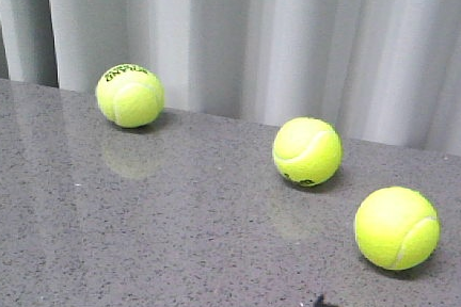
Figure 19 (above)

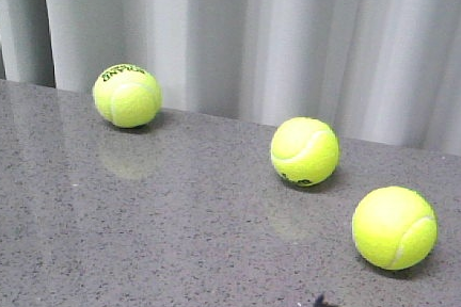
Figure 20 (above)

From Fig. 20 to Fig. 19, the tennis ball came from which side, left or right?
right
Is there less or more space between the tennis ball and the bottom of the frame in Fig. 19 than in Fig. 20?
more
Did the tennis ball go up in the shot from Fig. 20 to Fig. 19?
yes
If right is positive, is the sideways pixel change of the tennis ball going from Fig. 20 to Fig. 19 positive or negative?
negative
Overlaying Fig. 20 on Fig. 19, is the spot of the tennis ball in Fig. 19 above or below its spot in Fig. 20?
above
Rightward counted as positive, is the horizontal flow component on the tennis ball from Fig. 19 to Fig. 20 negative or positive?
positive
